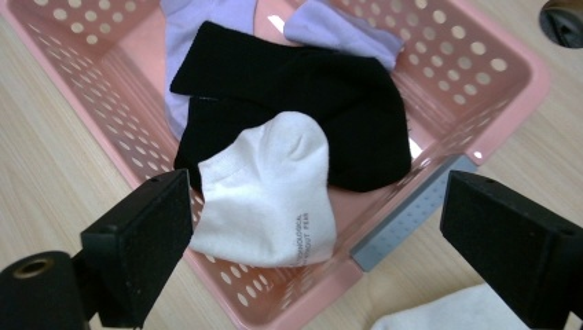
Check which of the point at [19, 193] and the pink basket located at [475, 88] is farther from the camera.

The point at [19, 193]

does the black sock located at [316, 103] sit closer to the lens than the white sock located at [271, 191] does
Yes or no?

No

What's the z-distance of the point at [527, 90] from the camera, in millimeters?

154 millimeters

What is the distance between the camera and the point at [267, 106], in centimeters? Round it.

22 centimeters

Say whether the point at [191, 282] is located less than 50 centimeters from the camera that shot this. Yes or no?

Yes

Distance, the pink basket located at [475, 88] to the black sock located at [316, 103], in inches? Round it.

4 inches

